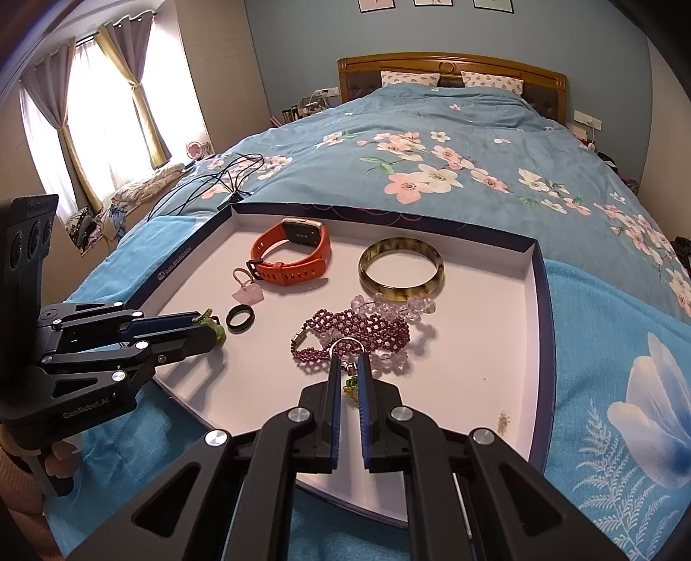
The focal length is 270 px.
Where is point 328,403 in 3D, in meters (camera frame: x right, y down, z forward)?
(-0.006, 0.037, 0.088)

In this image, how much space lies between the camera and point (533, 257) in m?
0.156

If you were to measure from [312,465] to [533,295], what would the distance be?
0.163 meters

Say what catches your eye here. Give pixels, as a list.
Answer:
- purple bead bracelet (354,330)
- small green-gold ring (352,386)

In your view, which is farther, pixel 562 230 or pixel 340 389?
pixel 562 230

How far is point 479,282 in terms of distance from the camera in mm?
173

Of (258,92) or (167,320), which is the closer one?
(167,320)

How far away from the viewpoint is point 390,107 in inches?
44.49

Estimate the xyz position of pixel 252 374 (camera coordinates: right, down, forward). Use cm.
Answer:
(-5.8, 4.6, 15.2)

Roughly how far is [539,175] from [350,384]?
2.442 feet

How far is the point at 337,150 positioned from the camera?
0.520m

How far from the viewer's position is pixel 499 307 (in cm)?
15.7

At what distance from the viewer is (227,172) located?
779mm

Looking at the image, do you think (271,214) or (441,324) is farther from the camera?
(271,214)

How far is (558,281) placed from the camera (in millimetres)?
155

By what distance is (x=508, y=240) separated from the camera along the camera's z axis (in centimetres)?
16.5

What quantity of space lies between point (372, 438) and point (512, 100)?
6.067 ft

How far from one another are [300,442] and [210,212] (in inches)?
26.50
